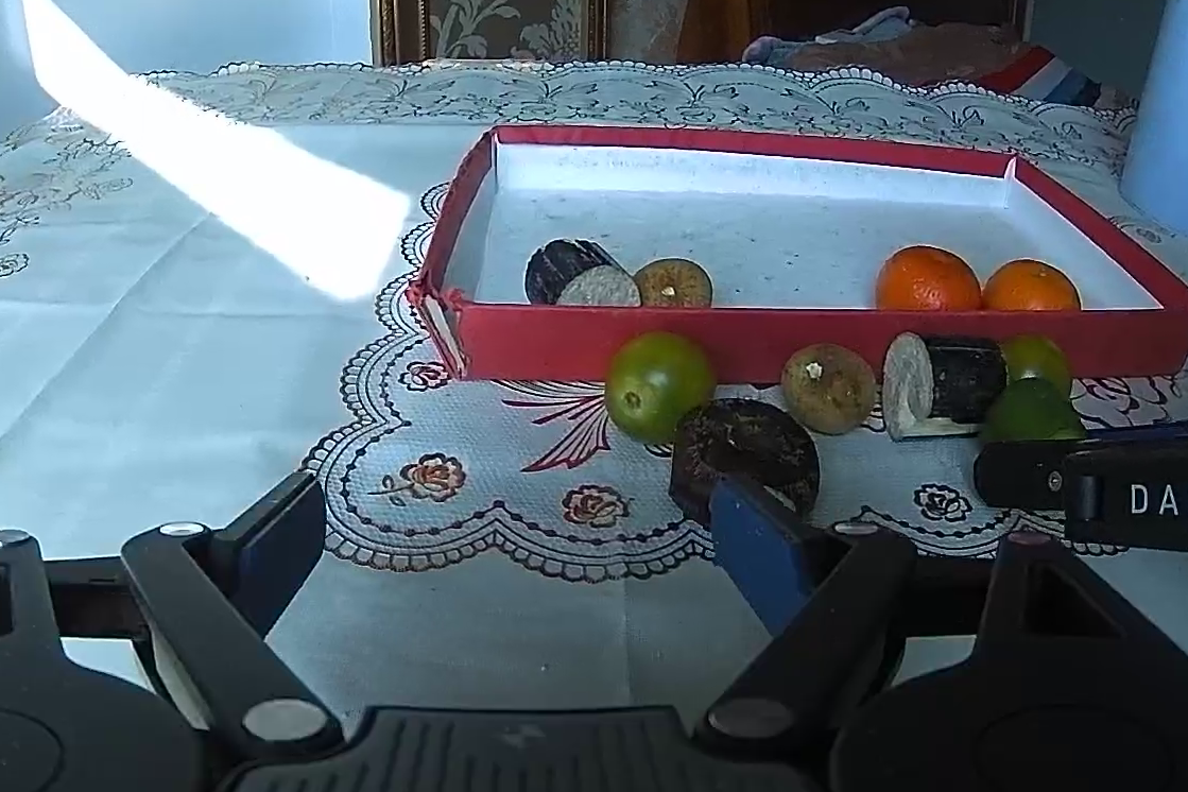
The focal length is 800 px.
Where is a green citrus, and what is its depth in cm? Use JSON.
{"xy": [655, 377], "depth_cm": 22.2}
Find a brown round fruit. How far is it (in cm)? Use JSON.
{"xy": [826, 382], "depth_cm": 22.8}
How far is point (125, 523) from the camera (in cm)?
19.3
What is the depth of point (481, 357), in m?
0.252
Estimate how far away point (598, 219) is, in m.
0.382
